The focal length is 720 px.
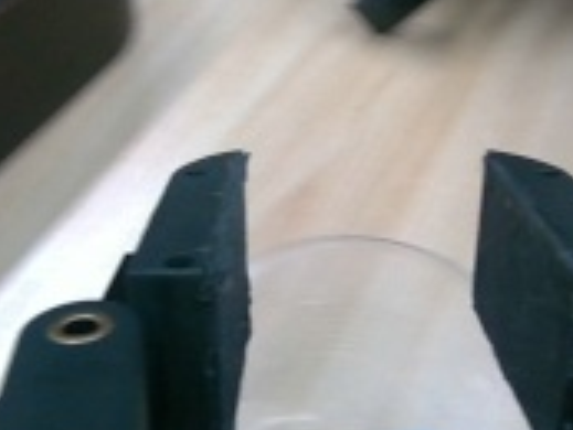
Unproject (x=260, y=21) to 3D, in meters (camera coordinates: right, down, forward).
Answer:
(-0.012, -0.090, 0.339)

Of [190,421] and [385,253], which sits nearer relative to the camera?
[190,421]

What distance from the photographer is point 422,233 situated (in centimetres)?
27.4

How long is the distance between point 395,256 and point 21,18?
15.3cm

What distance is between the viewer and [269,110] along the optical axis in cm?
30.5

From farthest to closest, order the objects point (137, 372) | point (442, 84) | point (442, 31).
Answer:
point (442, 31) → point (442, 84) → point (137, 372)

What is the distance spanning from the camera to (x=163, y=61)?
31.6 cm

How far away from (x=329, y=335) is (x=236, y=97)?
0.380 ft

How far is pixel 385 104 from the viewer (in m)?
0.315

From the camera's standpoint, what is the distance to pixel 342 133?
0.302 meters

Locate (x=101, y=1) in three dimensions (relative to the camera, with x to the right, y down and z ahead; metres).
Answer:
(-0.070, -0.081, 0.277)

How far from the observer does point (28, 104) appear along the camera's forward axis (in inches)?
10.49

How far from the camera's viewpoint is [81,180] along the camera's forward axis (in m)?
0.273

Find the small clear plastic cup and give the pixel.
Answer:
(382, 418)

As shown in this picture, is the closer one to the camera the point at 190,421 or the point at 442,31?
the point at 190,421

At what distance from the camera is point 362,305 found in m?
0.253

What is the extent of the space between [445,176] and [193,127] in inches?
4.11
